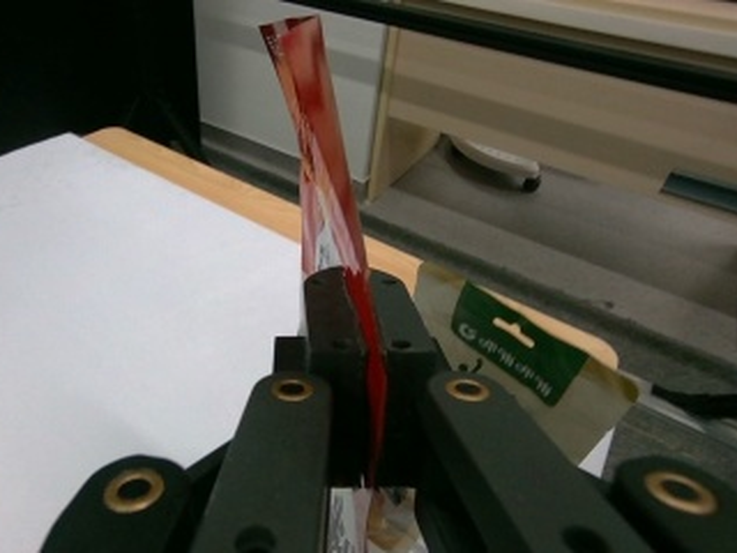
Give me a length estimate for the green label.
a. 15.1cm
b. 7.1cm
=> b
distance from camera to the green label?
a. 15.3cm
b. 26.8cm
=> b
